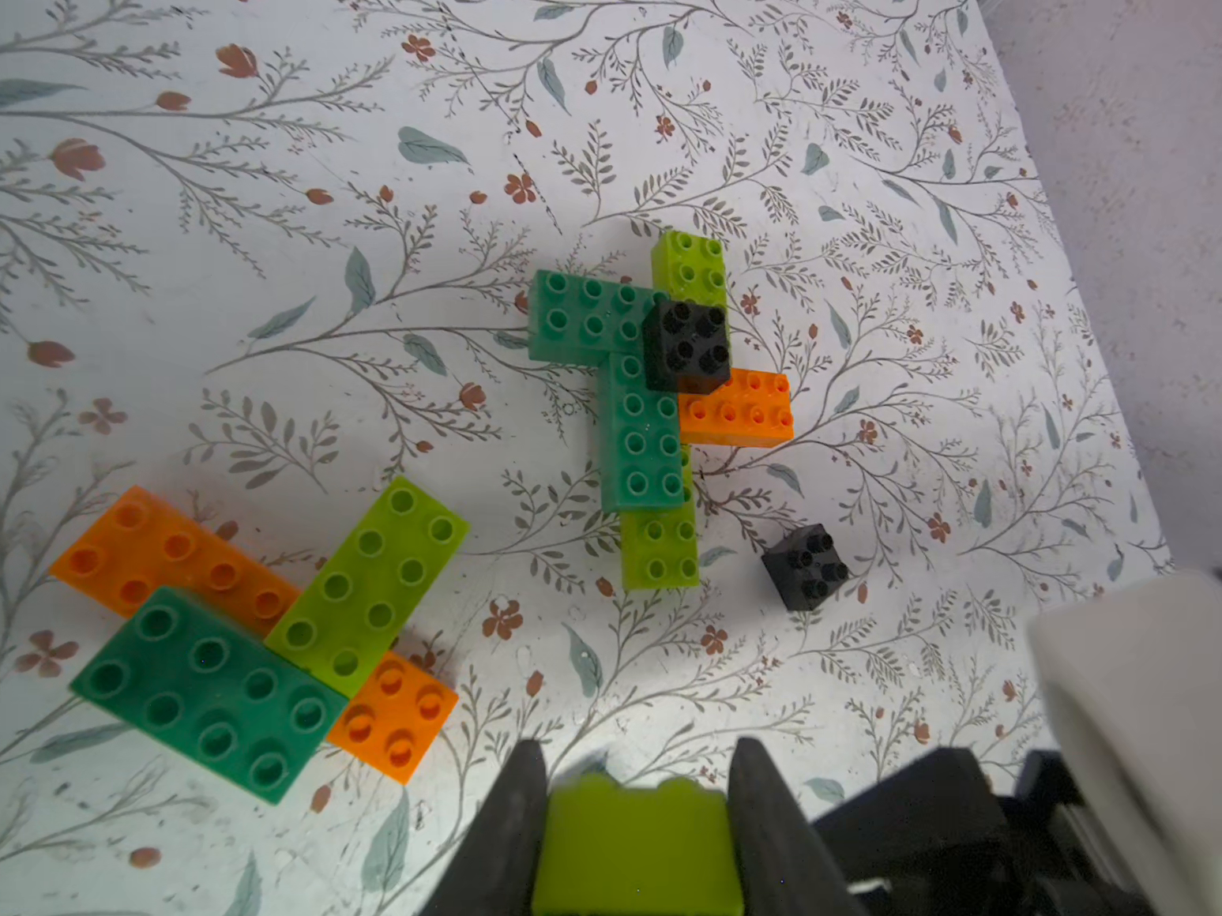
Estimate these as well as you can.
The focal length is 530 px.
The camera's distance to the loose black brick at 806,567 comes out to 27.6cm.
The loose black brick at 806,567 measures 3.8cm across.
